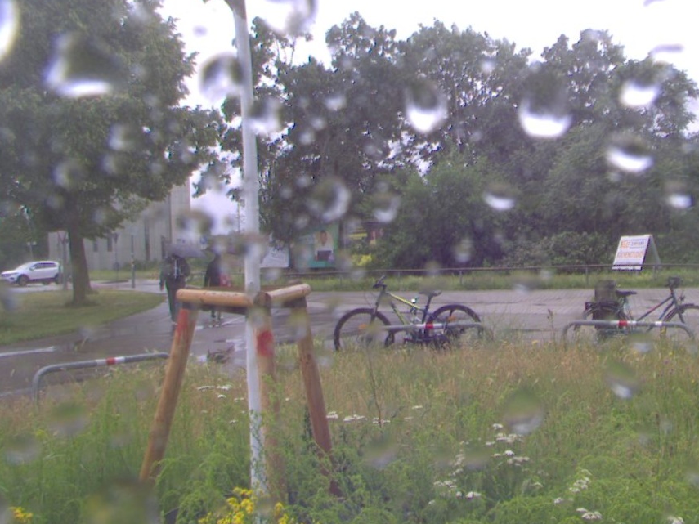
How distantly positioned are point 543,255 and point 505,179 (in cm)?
960

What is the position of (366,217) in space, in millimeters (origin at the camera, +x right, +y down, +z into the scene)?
(1042, -2381, 44369)

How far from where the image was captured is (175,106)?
29945 mm

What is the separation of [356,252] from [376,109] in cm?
1104

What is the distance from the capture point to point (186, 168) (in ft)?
98.6

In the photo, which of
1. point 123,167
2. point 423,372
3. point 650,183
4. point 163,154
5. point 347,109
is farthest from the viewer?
point 347,109

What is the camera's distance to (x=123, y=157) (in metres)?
25.8

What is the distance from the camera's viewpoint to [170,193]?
101ft

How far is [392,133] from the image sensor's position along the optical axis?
164 ft

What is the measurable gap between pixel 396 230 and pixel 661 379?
3956 cm

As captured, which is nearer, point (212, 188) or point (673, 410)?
point (673, 410)

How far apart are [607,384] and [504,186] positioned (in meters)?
40.9

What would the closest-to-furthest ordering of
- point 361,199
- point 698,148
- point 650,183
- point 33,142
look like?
point 33,142 < point 650,183 < point 698,148 < point 361,199

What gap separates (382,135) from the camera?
49.5 m

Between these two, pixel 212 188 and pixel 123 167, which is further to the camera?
pixel 212 188

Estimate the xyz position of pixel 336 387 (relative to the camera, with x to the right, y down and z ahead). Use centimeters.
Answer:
(-9, 104, 692)

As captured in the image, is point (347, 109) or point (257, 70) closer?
point (257, 70)

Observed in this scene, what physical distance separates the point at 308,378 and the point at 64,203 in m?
26.3

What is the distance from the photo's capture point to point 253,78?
349cm

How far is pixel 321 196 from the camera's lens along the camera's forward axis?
4865 centimetres

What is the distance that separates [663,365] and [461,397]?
5.90 ft

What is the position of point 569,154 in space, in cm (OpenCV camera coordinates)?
(1194, -559, 4239)

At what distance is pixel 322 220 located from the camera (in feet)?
183
